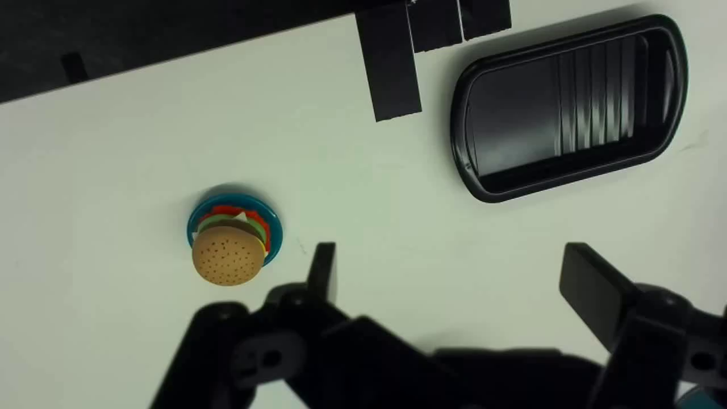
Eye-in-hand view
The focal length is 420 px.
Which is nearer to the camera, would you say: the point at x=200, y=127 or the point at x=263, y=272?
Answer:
point at x=200, y=127
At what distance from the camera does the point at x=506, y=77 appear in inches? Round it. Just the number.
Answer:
17
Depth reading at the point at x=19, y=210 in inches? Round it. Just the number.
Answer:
17
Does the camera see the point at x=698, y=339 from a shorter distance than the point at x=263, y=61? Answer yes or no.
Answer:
yes
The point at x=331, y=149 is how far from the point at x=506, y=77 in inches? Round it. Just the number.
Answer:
8
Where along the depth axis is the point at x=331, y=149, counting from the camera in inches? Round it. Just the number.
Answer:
18
